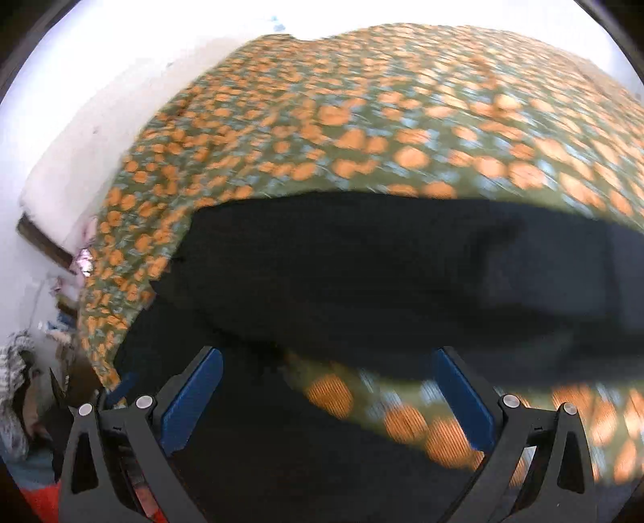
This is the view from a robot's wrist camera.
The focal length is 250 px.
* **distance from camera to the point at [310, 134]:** 391 mm
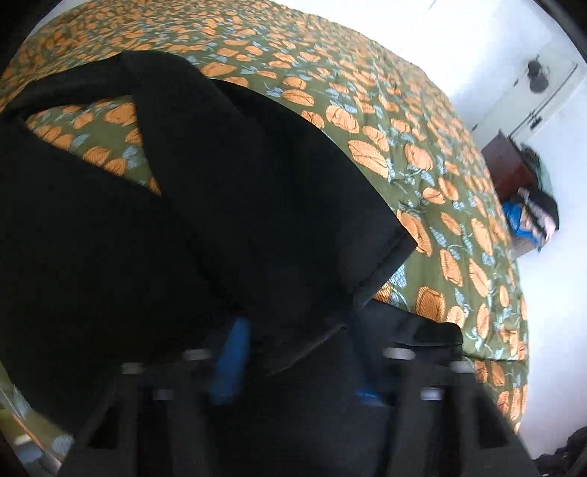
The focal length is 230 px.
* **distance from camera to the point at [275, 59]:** 303 mm
